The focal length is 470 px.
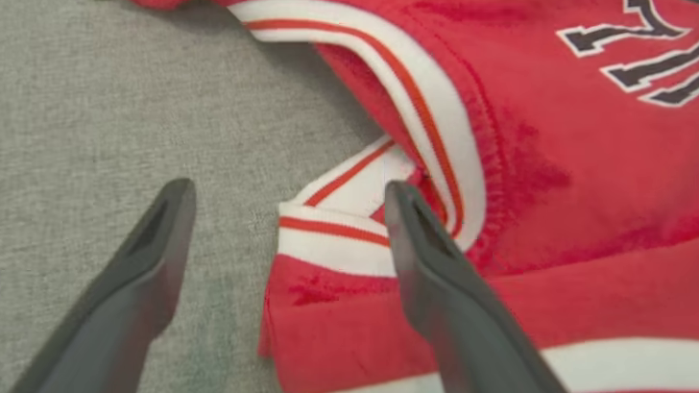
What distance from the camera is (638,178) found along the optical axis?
0.127 meters

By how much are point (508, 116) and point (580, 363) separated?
5.9cm

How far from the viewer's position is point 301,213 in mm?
138

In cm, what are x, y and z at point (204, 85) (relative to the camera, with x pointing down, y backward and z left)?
(-4.1, -16.6, 5.3)

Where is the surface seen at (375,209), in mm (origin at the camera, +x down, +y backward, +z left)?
(4, -139, -7)

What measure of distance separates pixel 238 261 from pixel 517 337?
83 mm

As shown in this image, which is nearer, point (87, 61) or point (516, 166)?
point (516, 166)

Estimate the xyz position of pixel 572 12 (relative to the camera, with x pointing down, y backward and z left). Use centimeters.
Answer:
(-6.5, -17.3, -7.8)

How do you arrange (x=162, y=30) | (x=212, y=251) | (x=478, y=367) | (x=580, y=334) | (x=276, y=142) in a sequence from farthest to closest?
(x=162, y=30), (x=276, y=142), (x=212, y=251), (x=580, y=334), (x=478, y=367)

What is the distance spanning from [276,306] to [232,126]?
68 mm

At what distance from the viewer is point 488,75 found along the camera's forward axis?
0.134m

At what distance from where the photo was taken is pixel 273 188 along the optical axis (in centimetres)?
14.8

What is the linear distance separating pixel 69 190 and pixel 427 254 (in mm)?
114

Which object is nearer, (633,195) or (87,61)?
(633,195)

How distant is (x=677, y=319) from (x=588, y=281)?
2.0cm

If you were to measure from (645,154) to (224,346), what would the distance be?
0.121 meters

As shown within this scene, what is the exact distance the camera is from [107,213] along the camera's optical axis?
0.135 m

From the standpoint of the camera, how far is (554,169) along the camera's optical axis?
12.1 cm

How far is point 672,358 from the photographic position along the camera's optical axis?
10.8 centimetres

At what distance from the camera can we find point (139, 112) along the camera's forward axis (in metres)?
0.156

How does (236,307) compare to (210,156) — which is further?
(210,156)

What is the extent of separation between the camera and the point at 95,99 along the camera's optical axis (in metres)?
0.156

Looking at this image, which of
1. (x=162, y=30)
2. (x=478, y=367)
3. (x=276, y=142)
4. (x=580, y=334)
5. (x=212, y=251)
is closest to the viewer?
(x=478, y=367)
